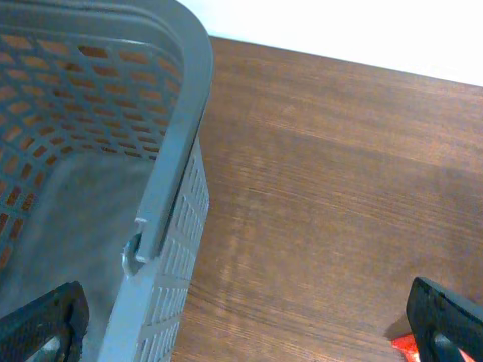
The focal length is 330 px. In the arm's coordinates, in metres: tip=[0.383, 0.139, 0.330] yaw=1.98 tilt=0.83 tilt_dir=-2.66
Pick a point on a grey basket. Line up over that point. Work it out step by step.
Grey basket: at (68, 80)
Spot straight below the gripper: (268, 307)
Gap right in the image ≈ -0.189 m
Gap up in the image ≈ 0.202 m
Image right, in the arm's axes = (cos(yaw), sin(yaw)) = (cos(1.98), sin(1.98)) = (-0.398, 0.917)
Image up, in the arm's axes = (-sin(yaw), cos(yaw)) = (-0.917, -0.398)
Move = gap right * image right + gap up * image up = -0.189 * (-0.398, 0.917) + 0.202 * (-0.917, -0.398) = (-0.110, -0.254) m
Goal = tip + move = (0.383, 0.139) + (-0.110, -0.254) = (0.273, -0.115) m
Distance to move = sqrt((-0.110)^2 + (-0.254)^2) = 0.277 m
Lined up before moving (within 0.02 m)? 0.277 >= 0.02, so no
